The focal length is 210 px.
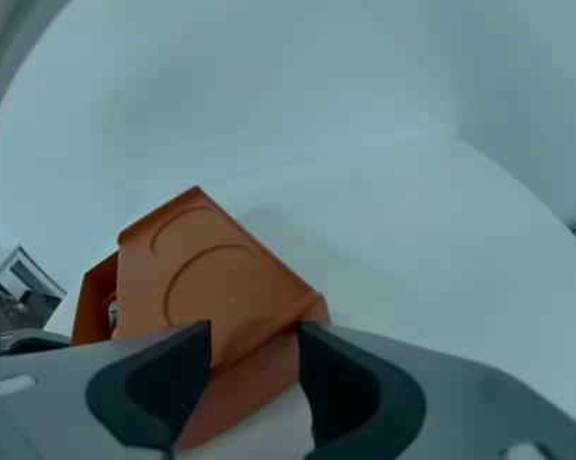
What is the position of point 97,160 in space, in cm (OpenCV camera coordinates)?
(-52.6, -19.3, 43.6)

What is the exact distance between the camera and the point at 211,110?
37.4 cm

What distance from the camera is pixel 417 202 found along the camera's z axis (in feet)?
0.882

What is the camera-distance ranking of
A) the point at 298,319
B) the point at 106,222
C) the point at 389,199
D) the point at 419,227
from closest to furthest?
the point at 298,319 → the point at 419,227 → the point at 389,199 → the point at 106,222

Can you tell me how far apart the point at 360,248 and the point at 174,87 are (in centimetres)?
44.1

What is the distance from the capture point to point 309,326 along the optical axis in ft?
0.299

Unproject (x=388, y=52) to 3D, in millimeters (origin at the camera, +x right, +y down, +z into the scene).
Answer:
(186, -307, 292)

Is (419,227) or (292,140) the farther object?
(292,140)

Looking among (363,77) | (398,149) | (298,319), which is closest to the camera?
(298,319)

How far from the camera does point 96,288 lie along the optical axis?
0.223m

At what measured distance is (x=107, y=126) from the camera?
1.224 feet

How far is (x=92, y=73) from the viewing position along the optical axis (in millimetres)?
281

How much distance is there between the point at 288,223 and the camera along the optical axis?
0.306 m

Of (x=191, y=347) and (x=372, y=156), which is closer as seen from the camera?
(x=191, y=347)

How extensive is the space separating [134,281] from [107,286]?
17.1 cm

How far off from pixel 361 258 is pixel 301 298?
13.9 centimetres

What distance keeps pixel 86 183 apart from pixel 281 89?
648 millimetres

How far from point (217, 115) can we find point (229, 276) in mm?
382

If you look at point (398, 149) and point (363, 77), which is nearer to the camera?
point (363, 77)

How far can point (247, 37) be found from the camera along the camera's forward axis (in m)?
0.280

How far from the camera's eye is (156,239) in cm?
17.4

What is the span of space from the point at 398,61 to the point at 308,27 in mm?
169

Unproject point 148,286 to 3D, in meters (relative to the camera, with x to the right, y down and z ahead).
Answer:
(-0.103, 0.044, 0.135)
